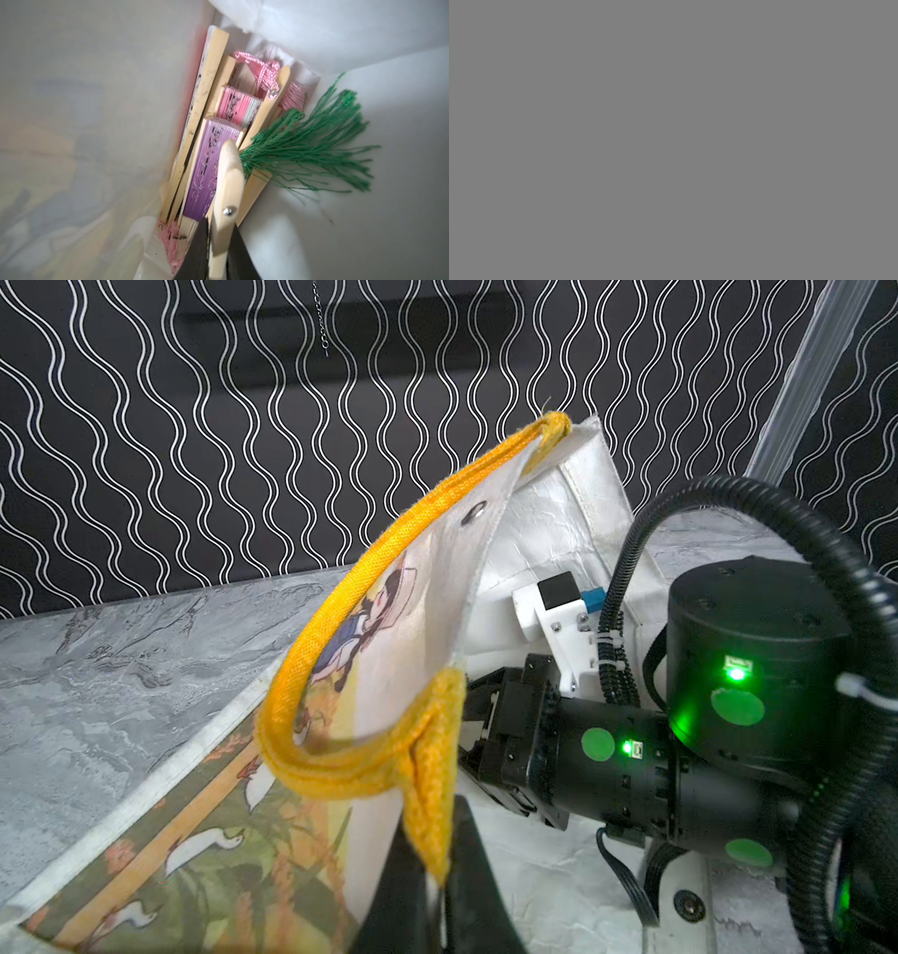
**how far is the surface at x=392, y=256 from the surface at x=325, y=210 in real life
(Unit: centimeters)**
Around 3.0 centimetres

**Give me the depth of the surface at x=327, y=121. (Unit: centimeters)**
Around 9.6 centimetres

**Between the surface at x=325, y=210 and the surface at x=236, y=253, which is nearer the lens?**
The surface at x=236, y=253

